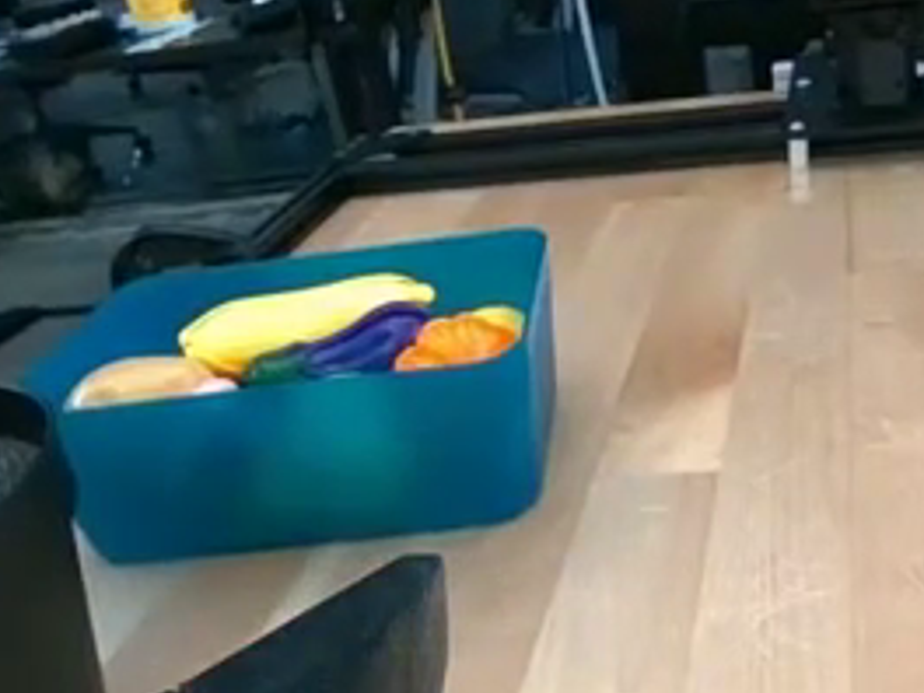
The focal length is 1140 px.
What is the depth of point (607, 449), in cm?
43.6
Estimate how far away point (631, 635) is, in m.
0.339
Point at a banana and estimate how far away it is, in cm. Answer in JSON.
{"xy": [267, 323], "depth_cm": 44.0}
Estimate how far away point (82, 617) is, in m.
0.306
